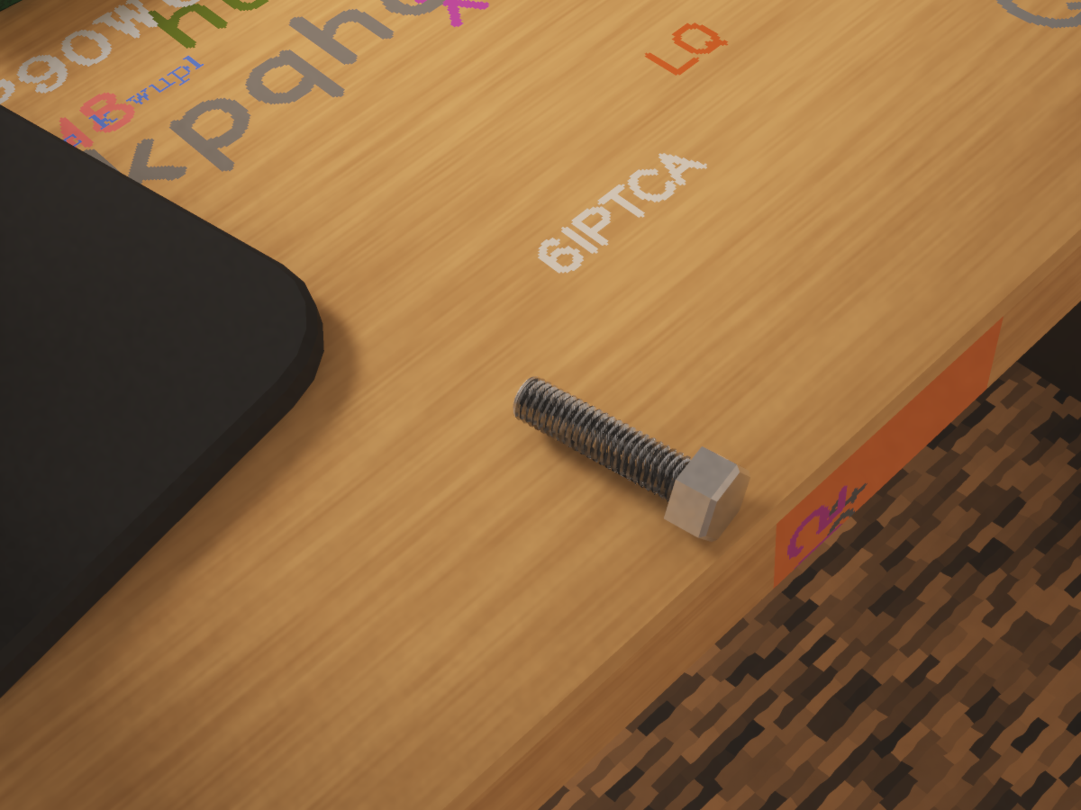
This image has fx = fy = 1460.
A straight line from point <658, 446> to the bolt at <640, 459> would be 5 mm long.
The camera depth at point <322, 745> is 266 mm.
Of point <362, 171> and point <20, 493>, nearest the camera position is point <20, 493>.
From where the picture was taken, the bolt at <640, 459> is about 282 mm away.
The camera depth at point <349, 301> is 329 mm.
Between point <973, 704> and point <658, 446>, the nearer to the camera turns out to be point <658, 446>.
In camera coordinates, point <4, 161> has a depth of 355 mm.
Measured point to point, point <4, 161> and point <973, 704> are 1043 mm apart.
